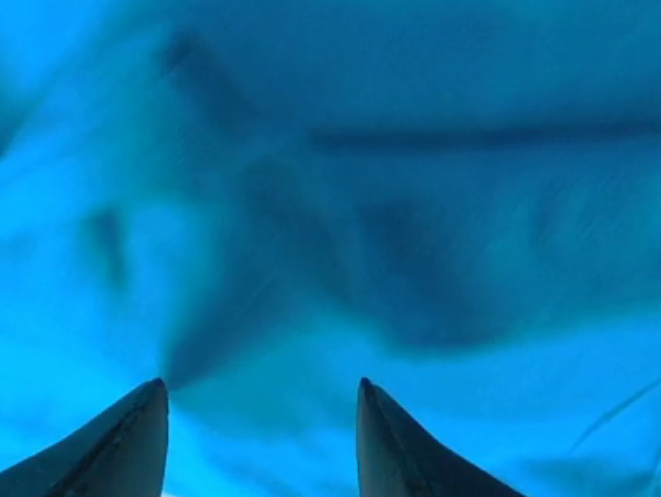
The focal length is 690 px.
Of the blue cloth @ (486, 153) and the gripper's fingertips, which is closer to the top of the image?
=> the blue cloth @ (486, 153)
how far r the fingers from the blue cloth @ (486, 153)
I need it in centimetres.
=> 6.8 cm
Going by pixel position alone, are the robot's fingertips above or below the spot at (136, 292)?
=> below
